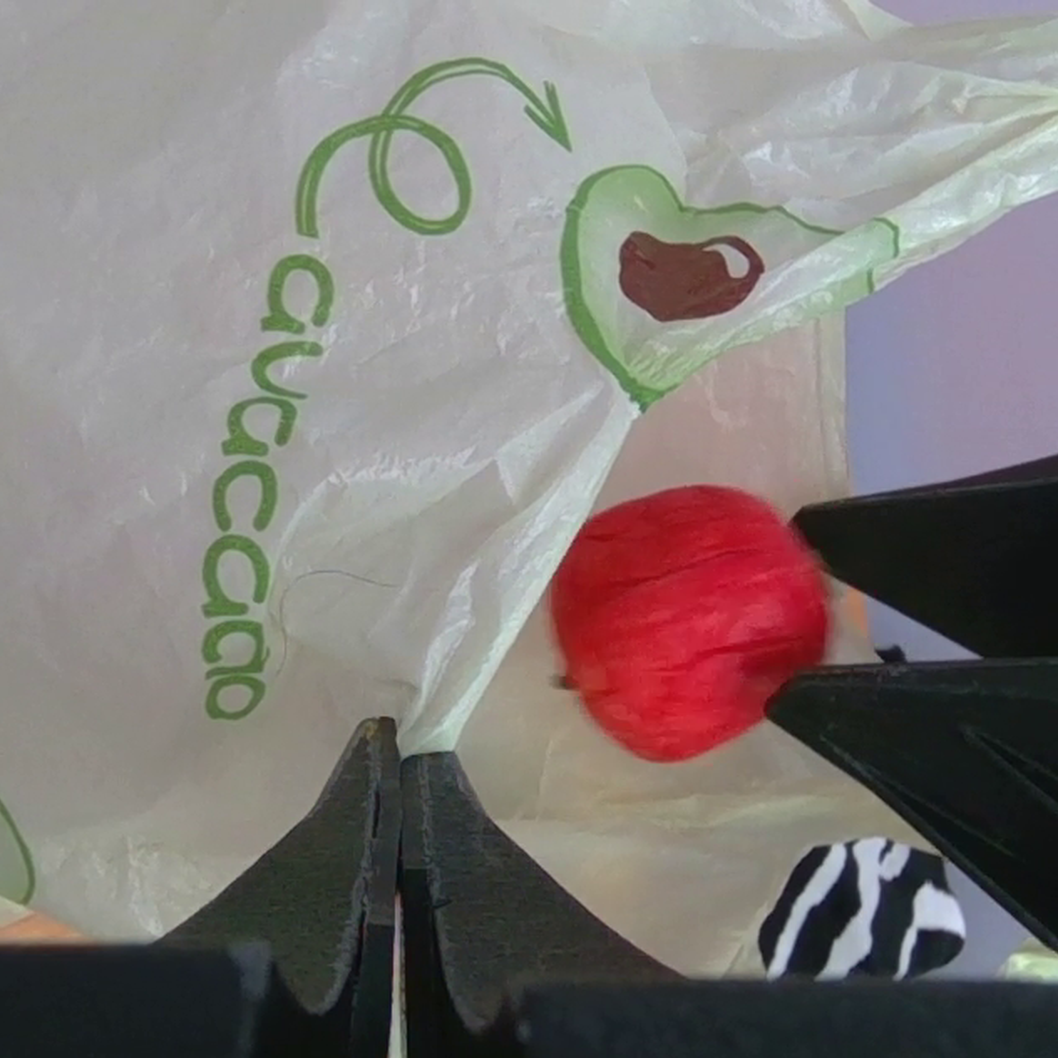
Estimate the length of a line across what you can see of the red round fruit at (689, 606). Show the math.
True size: about 6.4 cm
Edges: (580, 696), (789, 526)
Size in pixels = sqrt((789 - 580)^2 + (696 - 526)^2) = 269 px
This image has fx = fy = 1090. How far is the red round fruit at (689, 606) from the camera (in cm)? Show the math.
Distance from the camera = focal length * true size / size in pixels = 1090 * 6.4 / 269 = 25.9 cm
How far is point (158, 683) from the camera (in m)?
0.15
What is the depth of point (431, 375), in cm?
14.9
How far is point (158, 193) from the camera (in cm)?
14.9
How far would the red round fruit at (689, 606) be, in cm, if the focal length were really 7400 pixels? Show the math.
Distance from the camera = focal length * true size / size in pixels = 7400 * 6.4 / 269 = 176.1 cm
